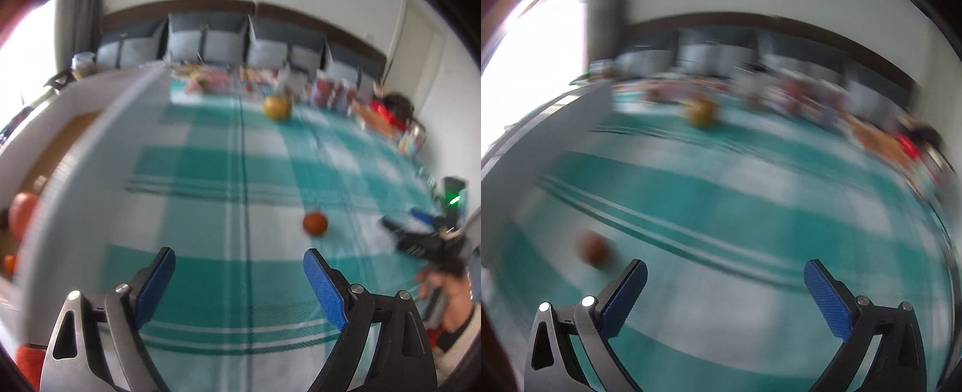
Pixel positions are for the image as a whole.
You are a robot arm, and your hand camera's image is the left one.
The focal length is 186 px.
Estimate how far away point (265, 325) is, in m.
0.145
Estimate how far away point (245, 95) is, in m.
0.433
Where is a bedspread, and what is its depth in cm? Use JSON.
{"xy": [241, 169], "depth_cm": 26.8}
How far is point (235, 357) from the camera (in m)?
0.122
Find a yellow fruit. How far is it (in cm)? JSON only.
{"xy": [277, 107], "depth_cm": 35.5}
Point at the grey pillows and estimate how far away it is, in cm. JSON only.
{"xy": [210, 45], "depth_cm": 89.3}
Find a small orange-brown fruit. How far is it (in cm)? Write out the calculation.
Pixel: (315, 222)
Opposite edges: (315, 210), (315, 237)
Size in pixels = 237 - 210 = 27 px
True size ≈ 3.1 cm
Distance = focal length * true size / size in pixels = 186 * 3.1 / 27 = 21.4 cm
